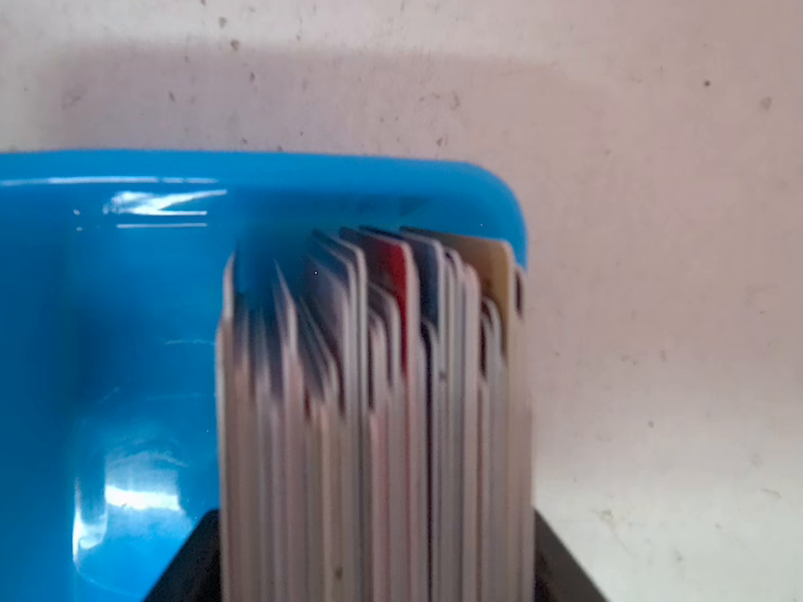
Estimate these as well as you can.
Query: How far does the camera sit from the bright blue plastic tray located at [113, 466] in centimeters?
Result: From the viewpoint of this photo, the bright blue plastic tray located at [113, 466] is 11.7 centimeters away.
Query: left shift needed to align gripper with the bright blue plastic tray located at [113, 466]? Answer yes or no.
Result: yes
